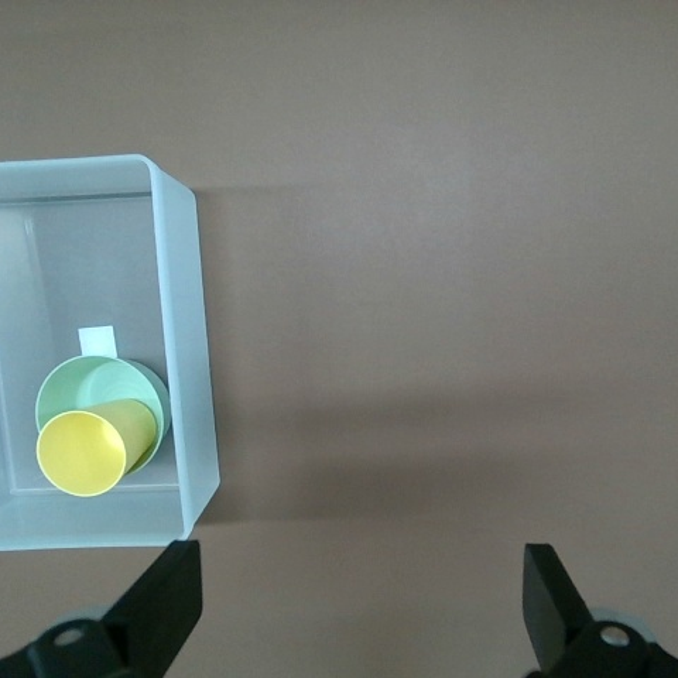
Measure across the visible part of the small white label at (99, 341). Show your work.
Actual size ≈ 3.6 cm
Edge pixels: (79, 341), (115, 341)
Size in pixels = 115 − 79 = 36 px
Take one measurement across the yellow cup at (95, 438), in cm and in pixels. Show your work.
Actual size ≈ 7.3 cm
Edge pixels: (88, 407), (108, 488)
Size in pixels = √((108 − 88)² + (488 − 407)²) = 83 px
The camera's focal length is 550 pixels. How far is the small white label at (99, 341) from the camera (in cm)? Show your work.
Distance from the camera = focal length × actual size ÷ size in pixels = 550 × 3.6 ÷ 36 = 55.0 cm
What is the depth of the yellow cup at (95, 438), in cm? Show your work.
Distance from the camera = focal length × actual size ÷ size in pixels = 550 × 7.3 ÷ 83 = 48.4 cm
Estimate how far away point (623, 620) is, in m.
0.571
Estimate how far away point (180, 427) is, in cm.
45.4
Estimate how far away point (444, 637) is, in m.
0.578
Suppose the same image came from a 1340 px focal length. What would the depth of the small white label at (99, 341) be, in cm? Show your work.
Distance from the camera = focal length × actual size ÷ size in pixels = 1340 × 3.6 ÷ 36 = 134.0 cm
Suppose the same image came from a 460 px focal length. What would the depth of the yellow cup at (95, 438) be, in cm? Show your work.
Distance from the camera = focal length × actual size ÷ size in pixels = 460 × 7.3 ÷ 83 = 40.5 cm
